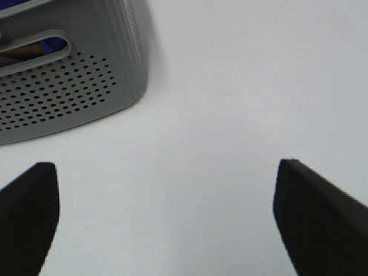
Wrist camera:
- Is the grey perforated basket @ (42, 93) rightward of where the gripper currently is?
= no
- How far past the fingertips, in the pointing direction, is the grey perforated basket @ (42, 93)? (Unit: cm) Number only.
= 26.2
